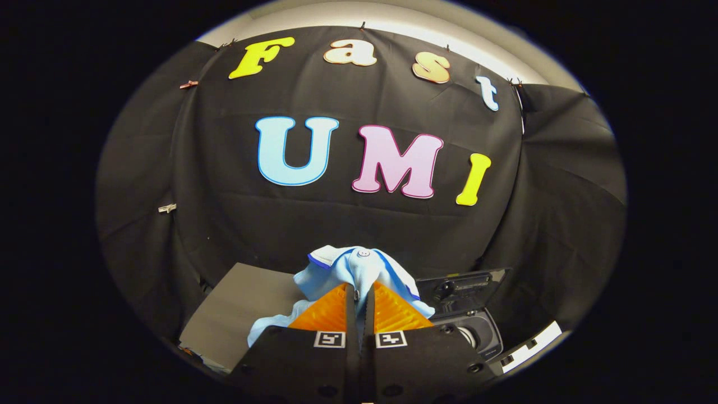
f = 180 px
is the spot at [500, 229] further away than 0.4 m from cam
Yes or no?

Yes

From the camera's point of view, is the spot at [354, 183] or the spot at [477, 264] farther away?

The spot at [477, 264]

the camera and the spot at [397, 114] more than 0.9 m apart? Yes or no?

No

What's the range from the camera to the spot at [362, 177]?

0.710 m

